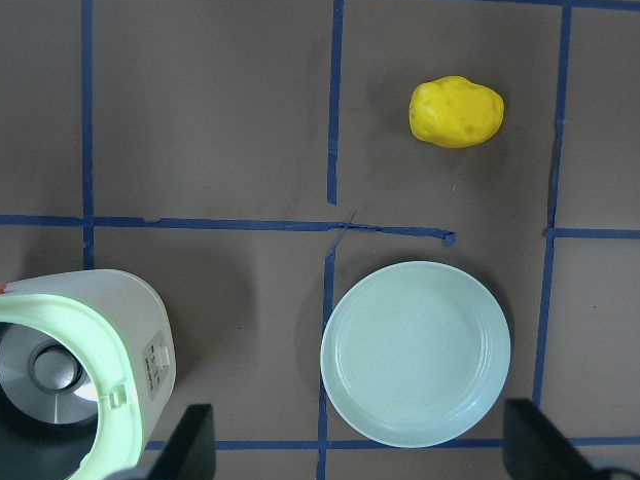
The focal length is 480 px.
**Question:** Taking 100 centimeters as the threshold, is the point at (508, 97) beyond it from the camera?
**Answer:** No

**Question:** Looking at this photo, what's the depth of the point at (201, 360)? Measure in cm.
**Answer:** I'd say 49.9 centimeters.

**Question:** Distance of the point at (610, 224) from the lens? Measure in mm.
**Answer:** The point at (610, 224) sits about 508 millimeters away.

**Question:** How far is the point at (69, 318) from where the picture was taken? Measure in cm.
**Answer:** Approximately 32.1 centimeters.

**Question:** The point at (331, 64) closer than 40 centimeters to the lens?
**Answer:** No

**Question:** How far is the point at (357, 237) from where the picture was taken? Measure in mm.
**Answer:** 494 millimeters from the camera.

